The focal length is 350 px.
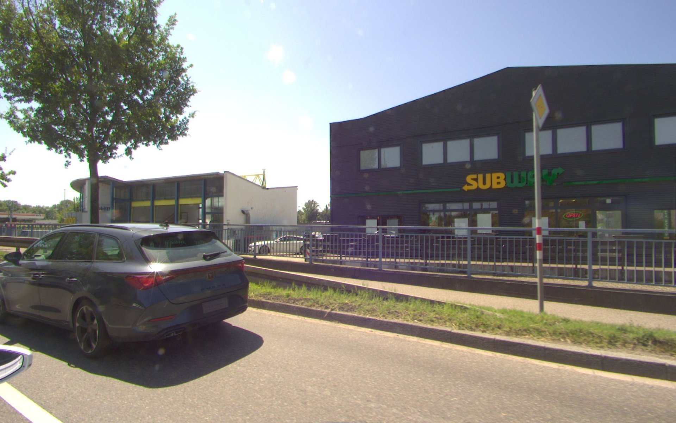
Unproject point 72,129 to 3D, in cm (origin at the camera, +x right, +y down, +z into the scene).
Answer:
(-791, -252, 1029)

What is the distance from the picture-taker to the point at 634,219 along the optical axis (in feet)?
43.6

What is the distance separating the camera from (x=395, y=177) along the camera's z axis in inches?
686

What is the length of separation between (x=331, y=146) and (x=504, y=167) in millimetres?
8723

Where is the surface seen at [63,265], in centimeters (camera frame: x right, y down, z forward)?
(-333, 56, 419)

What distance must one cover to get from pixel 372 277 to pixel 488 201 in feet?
30.9

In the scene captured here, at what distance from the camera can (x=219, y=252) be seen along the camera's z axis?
4.33 m

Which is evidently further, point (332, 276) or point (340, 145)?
point (340, 145)

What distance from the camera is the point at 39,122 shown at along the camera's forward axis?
11496 millimetres

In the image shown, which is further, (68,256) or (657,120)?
(657,120)

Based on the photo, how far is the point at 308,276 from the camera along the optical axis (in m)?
9.14

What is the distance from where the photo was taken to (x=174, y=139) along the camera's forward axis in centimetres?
1152

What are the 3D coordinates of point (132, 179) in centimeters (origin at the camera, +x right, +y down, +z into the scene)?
(-1907, -341, 3200)

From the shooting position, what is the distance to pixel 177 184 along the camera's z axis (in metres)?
30.2

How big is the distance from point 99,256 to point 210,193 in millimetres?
26204

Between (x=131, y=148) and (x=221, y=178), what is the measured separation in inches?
663

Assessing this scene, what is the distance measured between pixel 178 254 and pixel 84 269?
1115 mm

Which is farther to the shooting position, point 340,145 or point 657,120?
point 340,145

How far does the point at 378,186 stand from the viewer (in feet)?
58.5

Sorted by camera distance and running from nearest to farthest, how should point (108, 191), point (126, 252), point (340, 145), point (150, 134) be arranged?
point (126, 252) < point (150, 134) < point (340, 145) < point (108, 191)

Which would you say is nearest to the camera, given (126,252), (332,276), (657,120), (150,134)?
(126,252)

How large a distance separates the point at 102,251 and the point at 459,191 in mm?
14815

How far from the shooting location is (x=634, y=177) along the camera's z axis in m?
13.3
